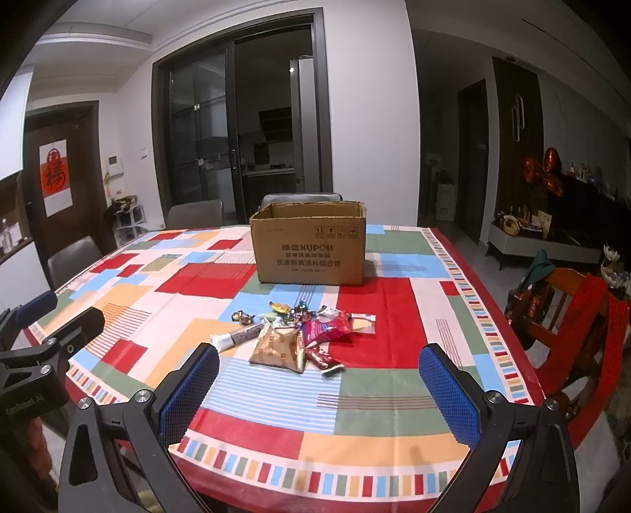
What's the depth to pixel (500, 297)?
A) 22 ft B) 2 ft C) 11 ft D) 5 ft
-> D
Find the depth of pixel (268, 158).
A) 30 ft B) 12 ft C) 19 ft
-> B
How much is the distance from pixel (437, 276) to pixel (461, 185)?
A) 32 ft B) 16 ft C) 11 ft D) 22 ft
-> C
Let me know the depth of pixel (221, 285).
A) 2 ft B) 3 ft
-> A
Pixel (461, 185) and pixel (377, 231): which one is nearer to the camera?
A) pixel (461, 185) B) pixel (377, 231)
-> B
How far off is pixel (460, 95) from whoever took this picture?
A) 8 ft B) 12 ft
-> A
